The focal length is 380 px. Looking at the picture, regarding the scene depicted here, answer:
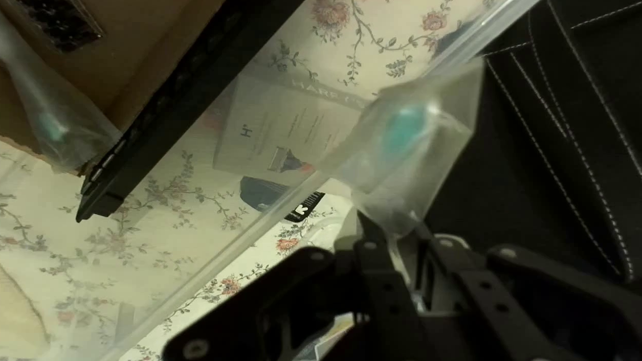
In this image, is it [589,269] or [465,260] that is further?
[589,269]

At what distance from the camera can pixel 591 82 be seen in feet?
0.897

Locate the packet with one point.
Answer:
(410,145)

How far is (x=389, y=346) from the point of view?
0.244 ft

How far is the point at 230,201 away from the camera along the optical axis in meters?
0.480

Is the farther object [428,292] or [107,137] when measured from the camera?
[107,137]

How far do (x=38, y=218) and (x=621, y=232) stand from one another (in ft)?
1.870

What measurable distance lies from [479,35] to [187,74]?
20.3 cm

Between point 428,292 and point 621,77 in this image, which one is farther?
point 621,77

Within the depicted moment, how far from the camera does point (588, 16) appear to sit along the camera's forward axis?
1.166 ft

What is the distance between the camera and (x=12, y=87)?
32.2cm

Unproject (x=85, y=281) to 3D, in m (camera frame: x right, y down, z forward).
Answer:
(-0.323, 0.139, 0.516)

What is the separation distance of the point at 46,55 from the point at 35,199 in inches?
6.83

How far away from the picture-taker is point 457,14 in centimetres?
38.4

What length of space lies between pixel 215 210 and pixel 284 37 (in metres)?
0.235

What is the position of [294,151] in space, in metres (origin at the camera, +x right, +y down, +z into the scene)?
(-0.027, -0.031, 0.390)

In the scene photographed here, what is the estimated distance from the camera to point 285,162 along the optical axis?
1.306 feet

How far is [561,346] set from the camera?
104 mm
